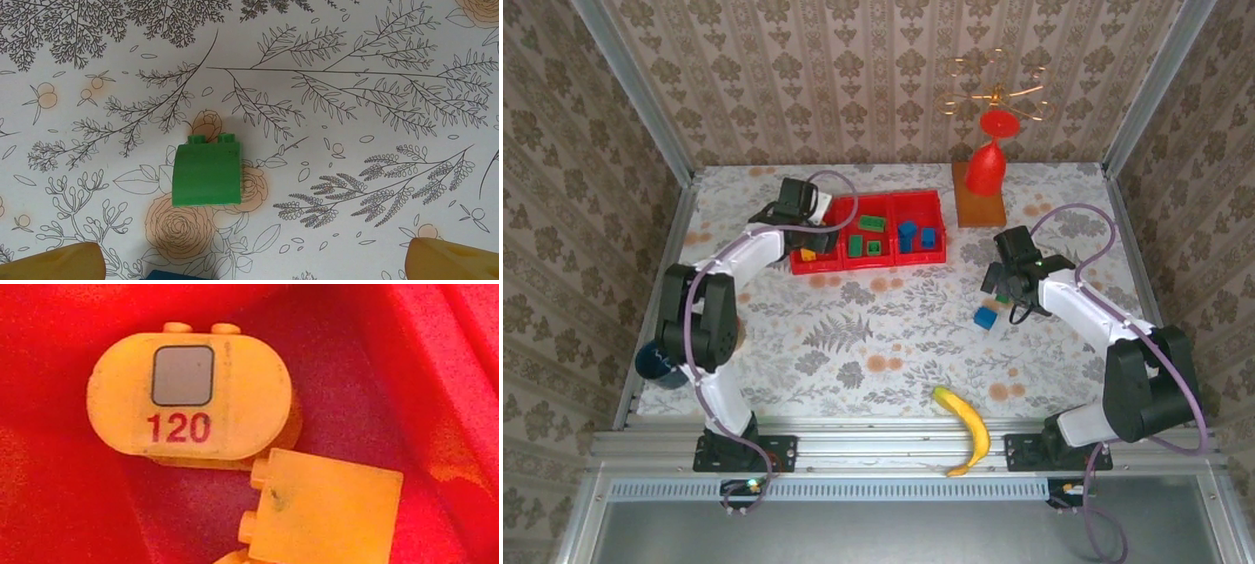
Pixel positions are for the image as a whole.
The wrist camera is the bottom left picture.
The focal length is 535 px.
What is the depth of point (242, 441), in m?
0.156
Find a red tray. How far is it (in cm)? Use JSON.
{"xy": [448, 343], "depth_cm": 11.0}
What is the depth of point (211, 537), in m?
0.183
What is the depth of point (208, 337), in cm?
16.2
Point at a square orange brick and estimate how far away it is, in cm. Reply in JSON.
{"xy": [325, 516], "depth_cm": 14.9}
